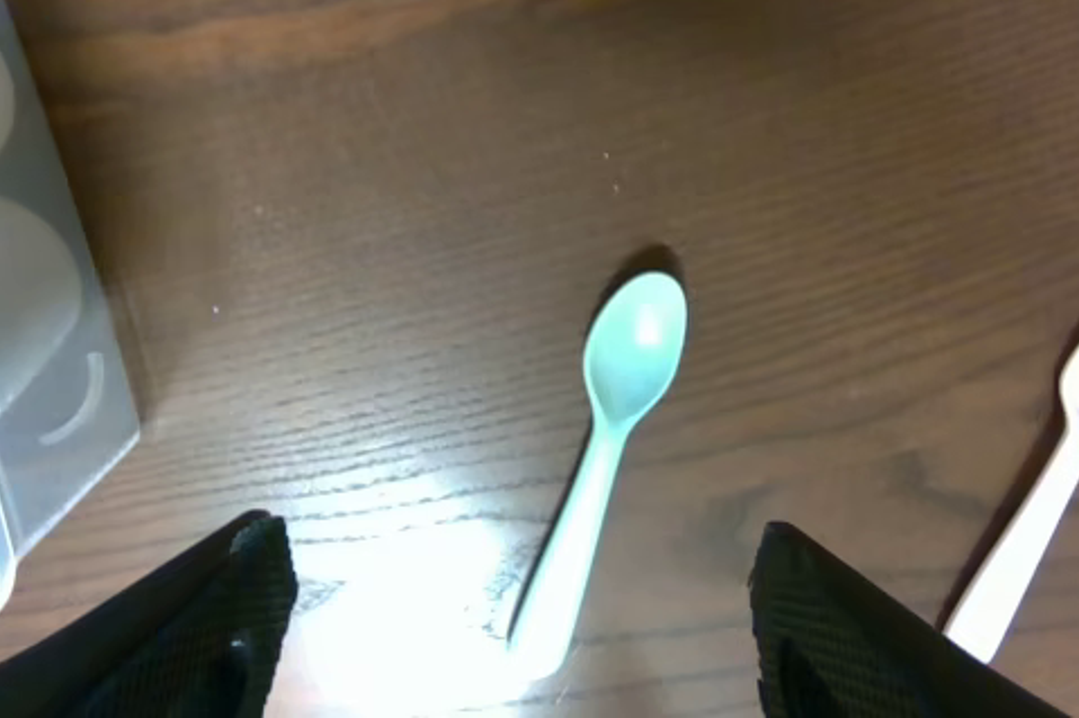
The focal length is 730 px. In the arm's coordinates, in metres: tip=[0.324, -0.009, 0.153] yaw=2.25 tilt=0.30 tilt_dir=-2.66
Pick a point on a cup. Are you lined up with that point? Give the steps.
Cup: pixel (1, 257)
Spot straight below the gripper: (486, 347)
Offset right in the picture ≈ -0.131 m
Offset up in the picture ≈ 0.035 m
Picture right, in the arm's axes = (cos(yaw), sin(yaw)) = (cos(2.25), sin(2.25)) = (-0.628, 0.778)
Picture up, in the arm's axes = (-sin(yaw), cos(yaw)) = (-0.778, -0.628)
Move = offset right * picture right + offset up * picture up = -0.131 * (-0.628, 0.778) + 0.035 * (-0.778, -0.628) = (0.055, -0.124) m
New position = tip + move = (0.324, -0.009) + (0.055, -0.124) = (0.379, -0.133) m
Length of the move = sqrt(0.055^2 + (-0.124)^2) = 0.136 m
Lined up (within 0.02 m)? 0.136 >= 0.02, so no
